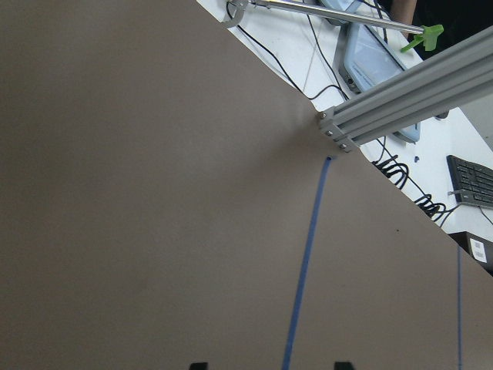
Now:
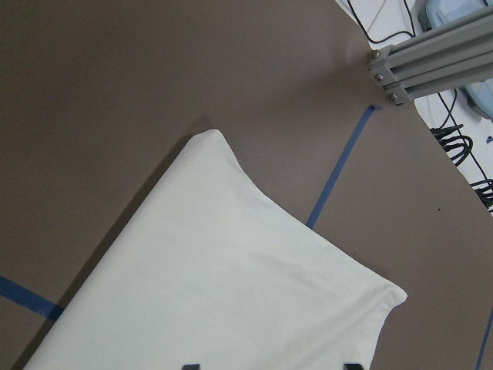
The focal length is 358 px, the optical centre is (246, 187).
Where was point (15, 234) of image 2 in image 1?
[65, 343]
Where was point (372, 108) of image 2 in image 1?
[329, 159]
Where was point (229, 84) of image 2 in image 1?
[216, 164]
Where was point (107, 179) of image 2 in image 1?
[135, 272]
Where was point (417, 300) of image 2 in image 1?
[402, 316]
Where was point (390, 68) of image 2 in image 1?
[337, 125]
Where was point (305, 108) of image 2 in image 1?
[278, 170]
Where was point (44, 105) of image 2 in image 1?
[71, 218]
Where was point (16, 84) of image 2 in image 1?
[45, 204]
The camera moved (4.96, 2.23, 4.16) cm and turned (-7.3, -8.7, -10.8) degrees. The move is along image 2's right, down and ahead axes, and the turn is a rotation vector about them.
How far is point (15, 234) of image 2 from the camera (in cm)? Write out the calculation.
Match in image 1: (65, 343)
Lens distortion: small
With the camera's turn undone = (65, 343) rotated by (7.3, 8.7, 10.8) degrees = (115, 256)
Disparity in x = 115 - 15 = 100 px
Pixels from centre = 115 - 246 = -131 px
Depth = (focal length × move right - pixels from centre × move ahead) / disparity = (358 × 4.96 - (-131) × 4.16) / 100 = (1775.68 - (-544.96)) / 100 = 2320.64 / 100 = 23.2 cm
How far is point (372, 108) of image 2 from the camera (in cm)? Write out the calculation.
Match in image 1: (329, 159)
Lens distortion: small
With the camera's turn undone = (329, 159) rotated by (7.3, 8.7, 10.8) degrees = (399, 133)
Disparity in x = 399 - 372 = 27 px
Pixels from centre = 399 - 246 = 153 px
Depth = (focal length × move right - pixels from centre × move ahead) / disparity = (358 × 4.96 - 153 × 4.16) / 27 = (1775.68 - 636.48) / 27 = 1139.2 / 27 = 42.2 cm
